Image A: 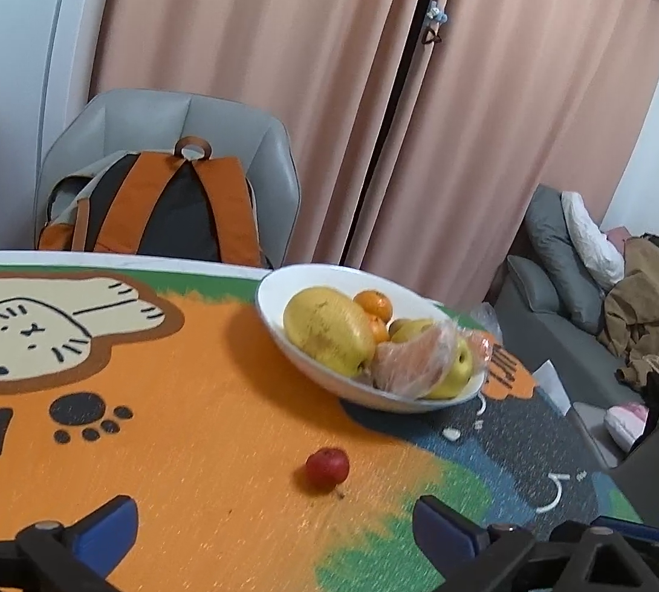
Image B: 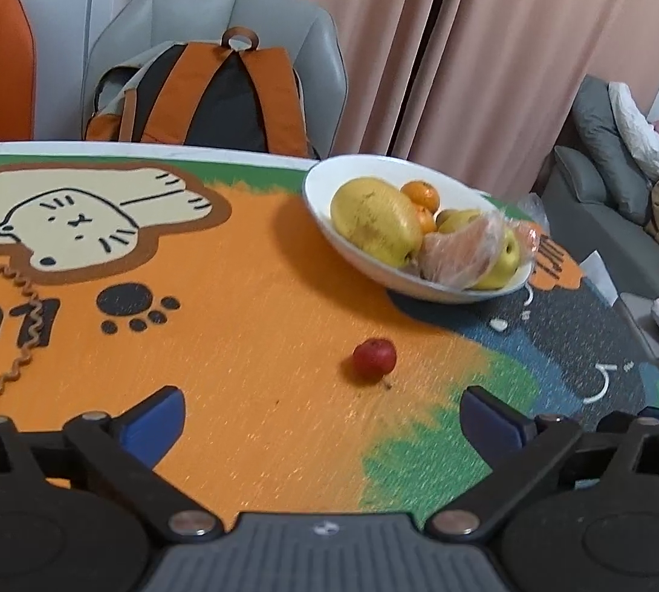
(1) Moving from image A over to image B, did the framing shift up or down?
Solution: Down
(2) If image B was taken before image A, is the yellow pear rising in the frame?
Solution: No
